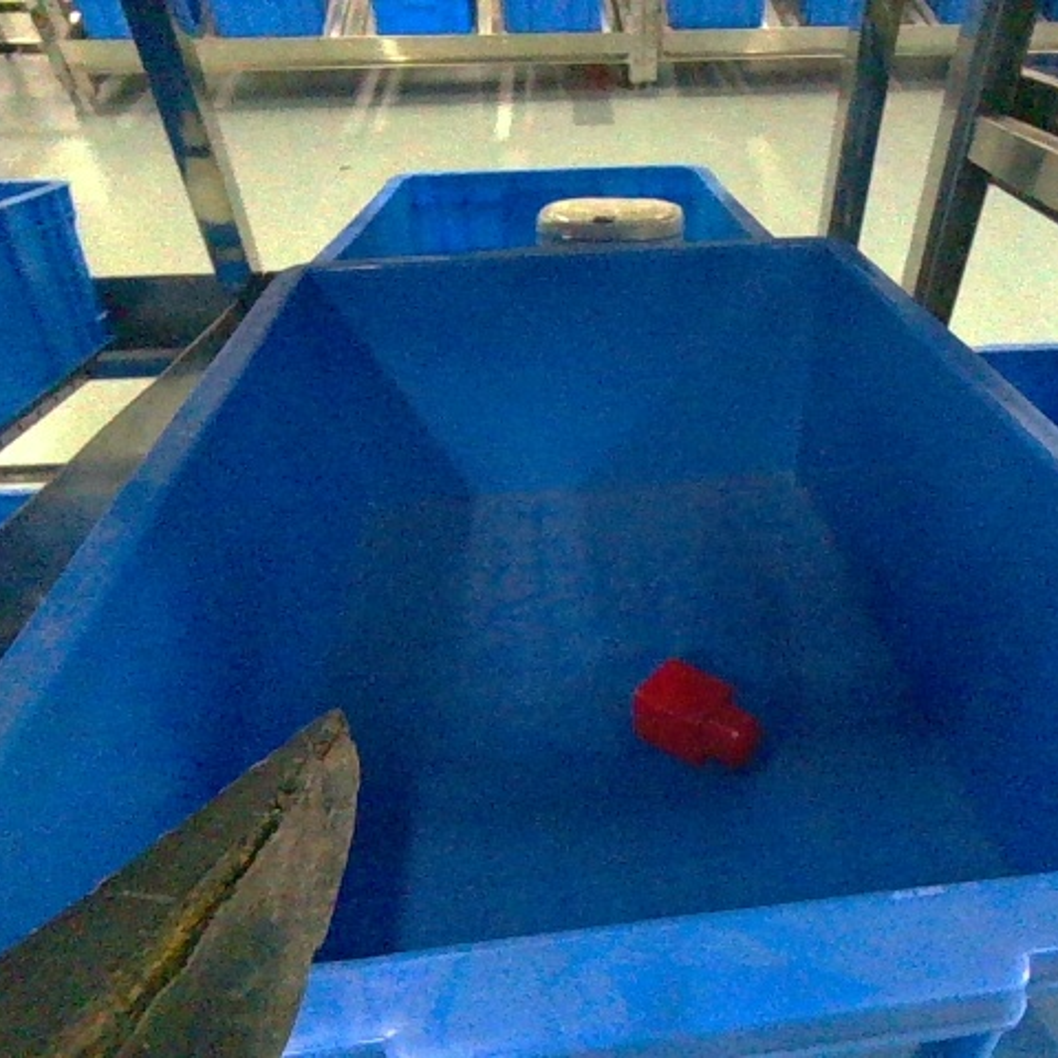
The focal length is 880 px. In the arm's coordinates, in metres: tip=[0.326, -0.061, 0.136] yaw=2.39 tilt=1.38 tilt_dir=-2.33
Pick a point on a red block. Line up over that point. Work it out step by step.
Red block: at (695, 715)
Spot straight below the gripper: (696, 1028)
Offset right in the image ≈ 0.012 m
Offset up in the image ≈ 0.198 m
Image right, in the arm's axes = (cos(yaw), sin(yaw)) = (cos(2.39), sin(2.39)) = (-0.731, 0.683)
Image up, in the arm's axes = (-sin(yaw), cos(yaw)) = (-0.683, -0.731)
Move = offset right × image right + offset up × image up = 0.012 × (-0.731, 0.683) + 0.198 × (-0.683, -0.731) = (-0.144, -0.137) m
Goal = tip + move = (0.326, -0.061) + (-0.144, -0.137) = (0.182, -0.198) m
Distance to move = √((-0.144)² + (-0.137)²) = 0.199 m
Lined up to begin with (within 0.02 m)? 0.199 ≥ 0.02, so no
